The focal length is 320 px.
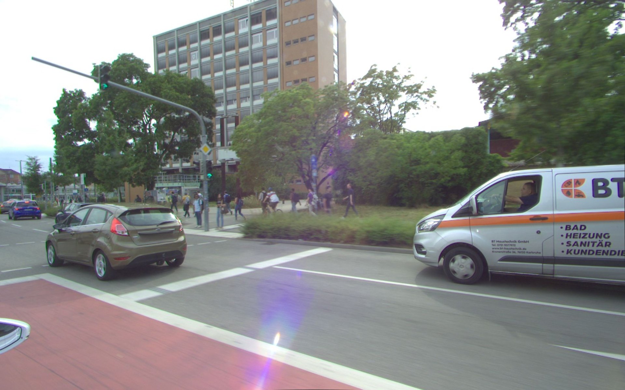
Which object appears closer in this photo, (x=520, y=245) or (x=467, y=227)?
(x=520, y=245)

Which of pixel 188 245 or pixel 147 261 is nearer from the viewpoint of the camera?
pixel 147 261

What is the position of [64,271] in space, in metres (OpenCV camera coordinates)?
(-5.37, 1.46, 6.90)

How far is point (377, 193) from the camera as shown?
1024 inches

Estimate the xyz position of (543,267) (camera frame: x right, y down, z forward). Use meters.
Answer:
(3.60, 0.99, 4.97)

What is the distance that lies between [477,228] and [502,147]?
46888mm

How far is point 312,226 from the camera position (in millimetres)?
10685

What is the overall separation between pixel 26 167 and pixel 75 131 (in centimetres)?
695

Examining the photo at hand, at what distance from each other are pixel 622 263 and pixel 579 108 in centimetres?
444

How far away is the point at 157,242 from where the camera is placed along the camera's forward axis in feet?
20.0

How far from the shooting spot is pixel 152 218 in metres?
7.66

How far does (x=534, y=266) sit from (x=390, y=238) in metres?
4.42

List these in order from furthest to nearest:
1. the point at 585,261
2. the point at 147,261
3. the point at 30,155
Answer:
the point at 30,155, the point at 147,261, the point at 585,261

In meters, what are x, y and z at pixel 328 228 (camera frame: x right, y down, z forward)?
(0.50, 0.87, 10.32)

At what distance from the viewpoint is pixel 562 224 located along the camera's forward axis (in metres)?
4.83

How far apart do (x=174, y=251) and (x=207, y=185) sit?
41504mm

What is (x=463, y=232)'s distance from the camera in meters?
5.60

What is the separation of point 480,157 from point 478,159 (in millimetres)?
241

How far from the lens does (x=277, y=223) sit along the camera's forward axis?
11602mm

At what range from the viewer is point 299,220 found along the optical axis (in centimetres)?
1168

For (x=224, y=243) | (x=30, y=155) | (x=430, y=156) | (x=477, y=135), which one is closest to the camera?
(x=224, y=243)

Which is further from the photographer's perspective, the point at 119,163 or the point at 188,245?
the point at 119,163

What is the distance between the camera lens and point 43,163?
41.8 meters
